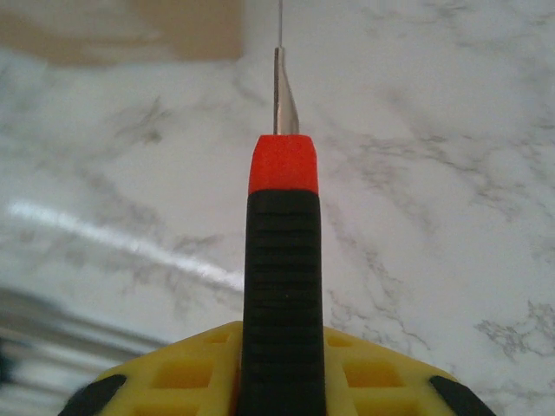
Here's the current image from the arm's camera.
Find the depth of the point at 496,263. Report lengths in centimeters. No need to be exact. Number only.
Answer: 31
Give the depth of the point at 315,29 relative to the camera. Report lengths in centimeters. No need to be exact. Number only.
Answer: 25
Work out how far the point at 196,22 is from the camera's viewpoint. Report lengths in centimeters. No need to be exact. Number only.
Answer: 24
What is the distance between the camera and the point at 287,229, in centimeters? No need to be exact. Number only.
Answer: 6
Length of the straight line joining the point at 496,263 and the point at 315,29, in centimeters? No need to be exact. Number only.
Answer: 26
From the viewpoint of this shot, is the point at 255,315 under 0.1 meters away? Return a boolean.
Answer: True
